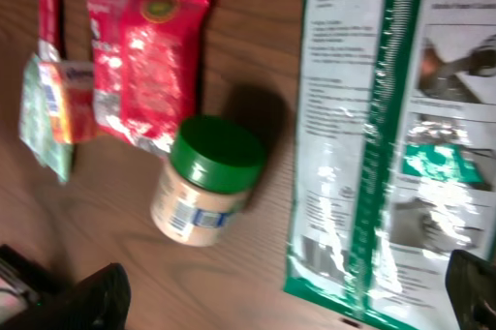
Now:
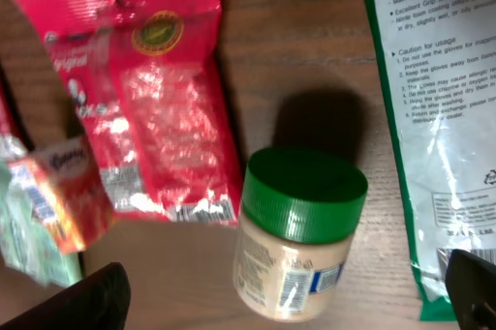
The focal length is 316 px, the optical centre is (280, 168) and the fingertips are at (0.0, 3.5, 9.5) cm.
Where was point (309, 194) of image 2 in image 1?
[211, 154]
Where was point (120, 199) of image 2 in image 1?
[102, 115]
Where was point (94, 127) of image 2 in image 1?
[99, 57]
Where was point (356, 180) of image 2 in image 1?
[254, 156]
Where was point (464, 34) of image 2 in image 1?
[348, 79]
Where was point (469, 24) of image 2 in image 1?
[352, 74]
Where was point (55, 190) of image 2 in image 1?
[64, 94]
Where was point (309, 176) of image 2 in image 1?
[220, 143]
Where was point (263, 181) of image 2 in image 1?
[183, 135]
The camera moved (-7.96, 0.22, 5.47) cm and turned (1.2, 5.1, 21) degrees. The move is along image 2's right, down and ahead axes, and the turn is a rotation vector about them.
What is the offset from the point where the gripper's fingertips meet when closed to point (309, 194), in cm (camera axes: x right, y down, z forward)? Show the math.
Same point in image 1: (211, 154)
Lens distortion: small
Corrected for the turn = (211, 154) rotated by (-1.2, -5.1, -21) degrees = (182, 192)
Parallax in x = 182 - 309 = -127 px
Pixels from centre = 182 - 280 = -98 px
Depth = (focal length × move right - pixels from centre × move ahead) / parallax = (316 × (-7.96) - (-98) × 5.47) / (-127) = (-2515.36 - (-536.06)) / (-127) = -1979.3 / (-127) = 15.6 cm
Right of the camera = (x - centre x) × depth / focal length = (309 - 280) × 15.6 / 316 = 1.4 cm
Down from the camera = (y - centre y) × depth / focal length = (194 - 168) × 15.6 / 316 = 1.3 cm
From the fingertips = (right, down, depth) - fingertips = (1.4, 1.3, 15.6) - (0.0, 3.5, 9.5) = (1.4, -2.2, 6.1) cm
Between the fingers? no
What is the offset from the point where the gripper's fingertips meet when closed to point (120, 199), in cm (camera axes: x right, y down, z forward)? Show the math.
Same point in image 1: (102, 115)
Lens distortion: small
Corrected for the turn = (102, 115) rotated by (-1.2, -5.1, -21) degrees = (57, 195)
Parallax in x = 57 - 120 = -63 px
Pixels from centre = 57 - 280 = -223 px
Depth = (focal length × move right - pixels from centre × move ahead) / parallax = (316 × (-7.96) - (-223) × 5.47) / (-63) = (-2515.36 - (-1219.81)) / (-63) = -1295.55 / (-63) = 20.6 cm
Right of the camera = (x - centre x) × depth / focal length = (120 - 280) × 20.6 / 316 = -10.4 cm
Down from the camera = (y - centre y) × depth / focal length = (199 - 168) × 20.6 / 316 = 2.0 cm
From the fingertips = (right, down, depth) - fingertips = (-10.4, 2.0, 20.6) - (0.0, 3.5, 9.5) = (-10.4, -1.5, 11.1) cm
Between the fingers? no
